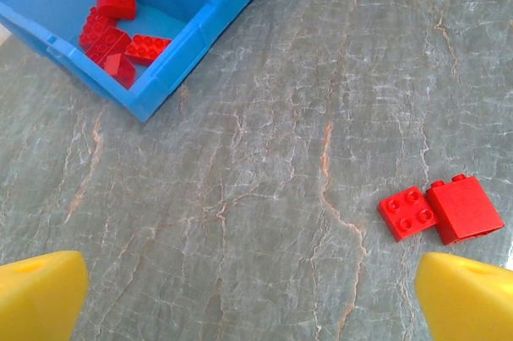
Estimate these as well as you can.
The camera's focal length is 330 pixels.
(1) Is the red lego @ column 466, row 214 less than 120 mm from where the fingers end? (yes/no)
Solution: no
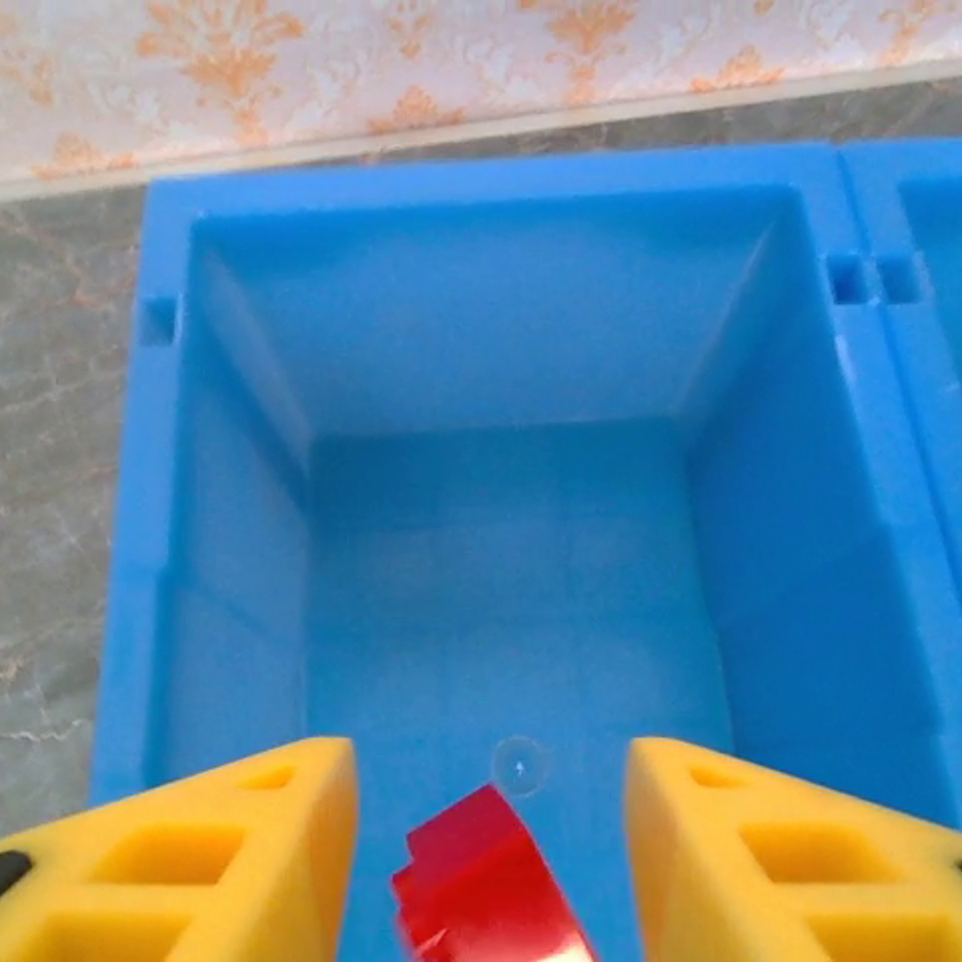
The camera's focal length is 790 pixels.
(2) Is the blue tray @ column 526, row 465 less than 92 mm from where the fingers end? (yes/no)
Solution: no
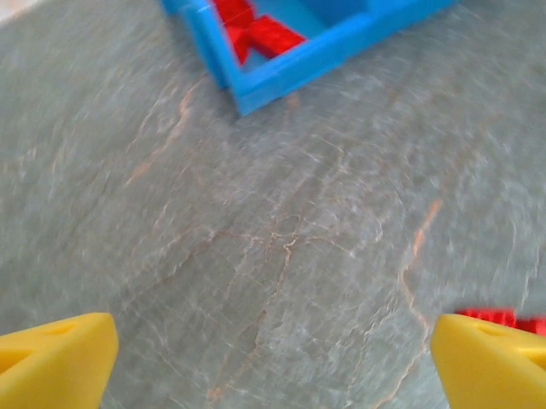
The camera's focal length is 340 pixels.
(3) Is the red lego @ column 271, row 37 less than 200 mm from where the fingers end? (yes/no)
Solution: no
